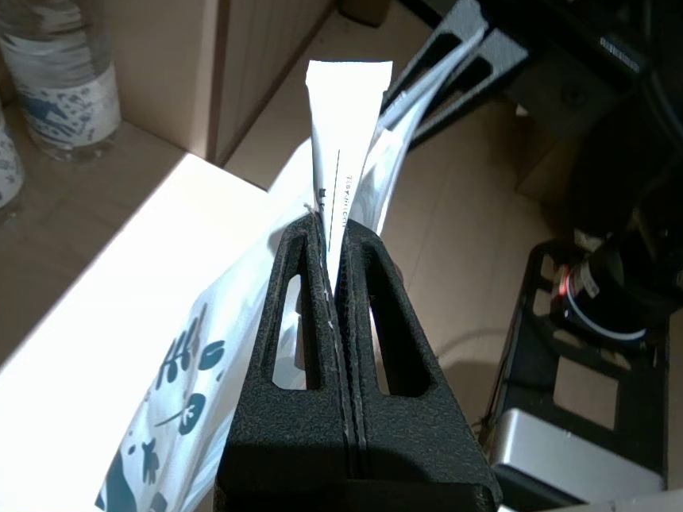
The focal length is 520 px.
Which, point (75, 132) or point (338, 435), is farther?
point (75, 132)

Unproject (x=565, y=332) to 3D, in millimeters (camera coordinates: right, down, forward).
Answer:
(221, 76, 541)

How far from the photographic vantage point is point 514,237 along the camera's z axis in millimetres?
1525

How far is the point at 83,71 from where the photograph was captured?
12.57 inches

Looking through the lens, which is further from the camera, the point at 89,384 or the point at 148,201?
the point at 148,201

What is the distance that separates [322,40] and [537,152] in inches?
32.18

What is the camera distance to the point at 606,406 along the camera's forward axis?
0.51 m

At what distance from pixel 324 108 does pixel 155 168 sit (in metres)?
0.32

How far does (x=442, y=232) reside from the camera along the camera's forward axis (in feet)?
4.74

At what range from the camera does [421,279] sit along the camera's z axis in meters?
1.34

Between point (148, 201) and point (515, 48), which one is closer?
point (515, 48)

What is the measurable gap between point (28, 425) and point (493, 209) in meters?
1.43

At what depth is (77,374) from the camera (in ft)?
1.00

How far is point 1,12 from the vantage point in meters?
0.28

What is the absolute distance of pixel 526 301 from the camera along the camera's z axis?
55.8cm

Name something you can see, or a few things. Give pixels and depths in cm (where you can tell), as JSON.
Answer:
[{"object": "bag", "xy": [172, 388]}, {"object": "tube", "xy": [347, 133], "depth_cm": 11.7}]

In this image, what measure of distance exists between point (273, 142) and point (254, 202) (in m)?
1.18

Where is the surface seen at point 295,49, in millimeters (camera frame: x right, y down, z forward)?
(-152, -675, 1677)
